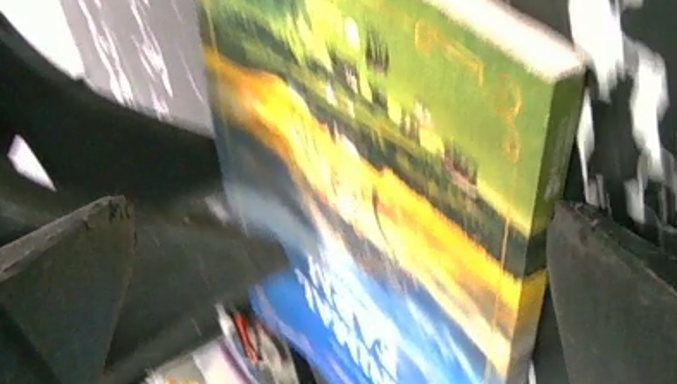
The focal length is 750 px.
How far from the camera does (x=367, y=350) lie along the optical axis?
0.263 m

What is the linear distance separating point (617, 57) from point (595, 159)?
0.022 meters

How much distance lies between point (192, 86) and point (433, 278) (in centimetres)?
20.6

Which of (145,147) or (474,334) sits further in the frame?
(145,147)

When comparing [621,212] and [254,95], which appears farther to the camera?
[254,95]

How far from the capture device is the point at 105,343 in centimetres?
13.8

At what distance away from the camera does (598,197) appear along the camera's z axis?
141mm

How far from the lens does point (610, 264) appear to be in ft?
0.358

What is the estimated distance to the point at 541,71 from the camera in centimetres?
12.7

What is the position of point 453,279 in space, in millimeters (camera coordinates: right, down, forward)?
(29, 21, 186)

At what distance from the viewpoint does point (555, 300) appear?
141mm

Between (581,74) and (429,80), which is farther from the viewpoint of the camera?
(429,80)

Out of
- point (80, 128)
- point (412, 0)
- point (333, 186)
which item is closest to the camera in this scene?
point (412, 0)

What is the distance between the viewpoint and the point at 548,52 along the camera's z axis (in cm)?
13.0

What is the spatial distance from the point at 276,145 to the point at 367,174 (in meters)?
0.056

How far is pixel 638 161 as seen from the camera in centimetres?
12.7

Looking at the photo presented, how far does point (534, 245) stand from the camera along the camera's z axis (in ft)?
0.507

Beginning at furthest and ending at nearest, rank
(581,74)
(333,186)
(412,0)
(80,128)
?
(80,128), (333,186), (412,0), (581,74)

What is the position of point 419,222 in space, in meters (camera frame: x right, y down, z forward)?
(0.020, 0.008, 0.188)

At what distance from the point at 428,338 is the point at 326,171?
0.056 meters

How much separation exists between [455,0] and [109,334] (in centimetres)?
9.0

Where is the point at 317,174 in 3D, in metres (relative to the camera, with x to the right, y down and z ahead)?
(-0.006, -0.006, 0.232)

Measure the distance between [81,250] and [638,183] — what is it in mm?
96
